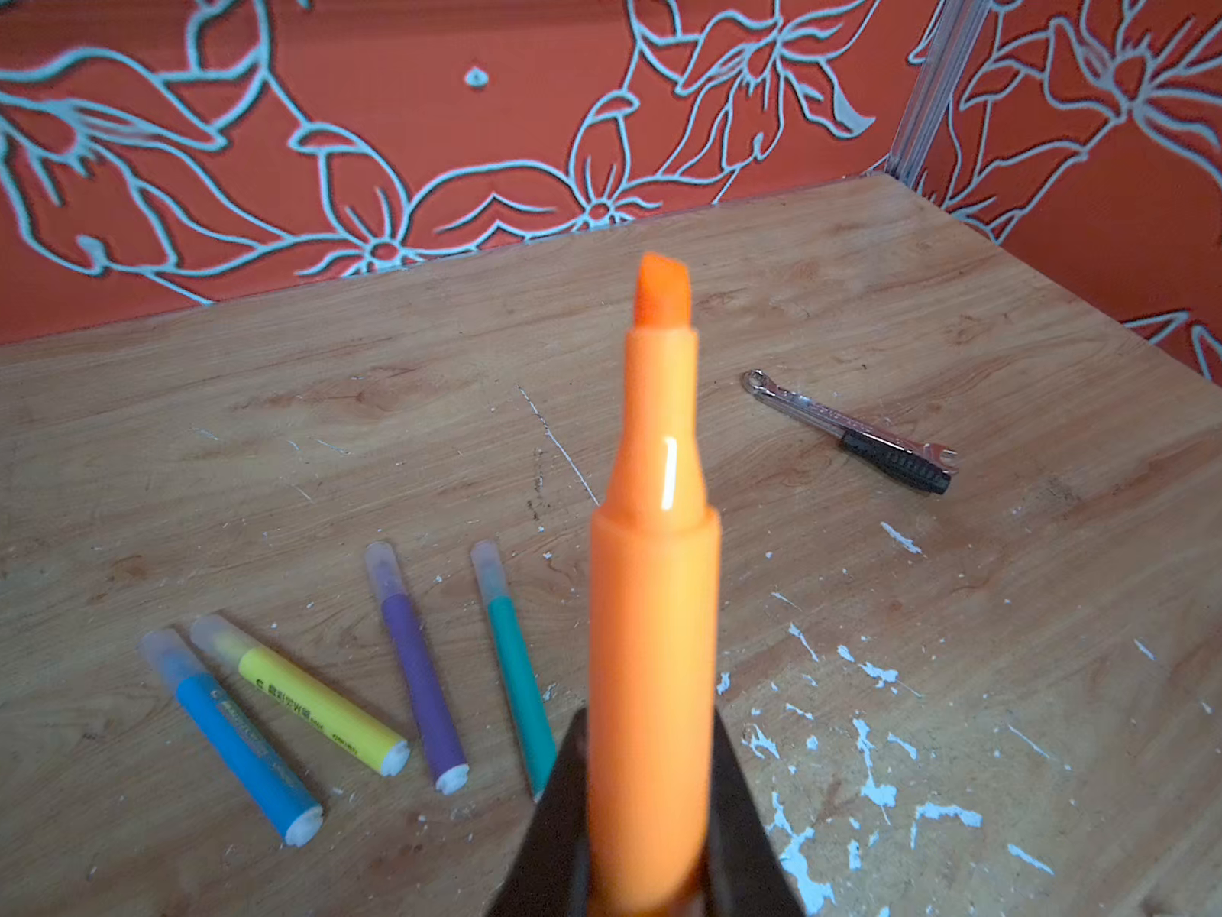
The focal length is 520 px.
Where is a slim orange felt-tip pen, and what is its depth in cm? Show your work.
Pixel: (645, 679)
Edges: (591, 584), (717, 586)
Span in the image = √((717 − 591)² + (586 − 584)²) = 126 px
Real span ≈ 1.4 cm
Distance from the camera = focal length × real span / span in the image = 520 × 1.4 / 126 = 5.8 cm
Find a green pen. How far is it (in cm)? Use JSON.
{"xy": [528, 711], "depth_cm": 25.2}
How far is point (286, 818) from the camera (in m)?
0.220
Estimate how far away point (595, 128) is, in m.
0.529
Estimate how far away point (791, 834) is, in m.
0.238
